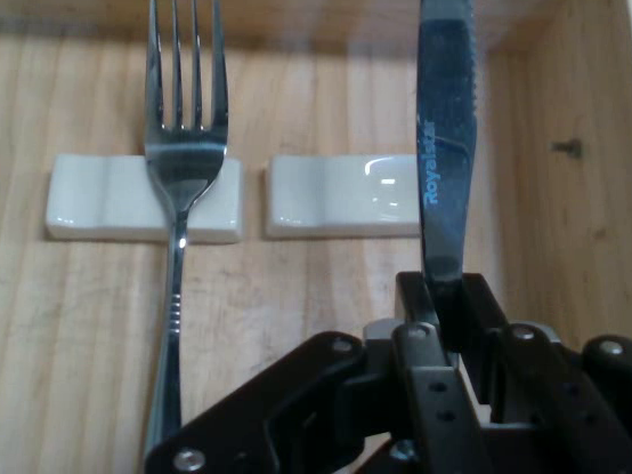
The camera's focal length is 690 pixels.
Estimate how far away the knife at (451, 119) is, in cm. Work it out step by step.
True span: about 1.5 cm
Endpoints: (418, 119), (476, 119)
Span in pixels = 476 - 418 = 58 px
Depth = focal length * true span / span in pixels = 690 * 1.5 / 58 = 17.8 cm
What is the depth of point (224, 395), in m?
0.270
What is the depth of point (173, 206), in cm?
27.3
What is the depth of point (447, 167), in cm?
18.3
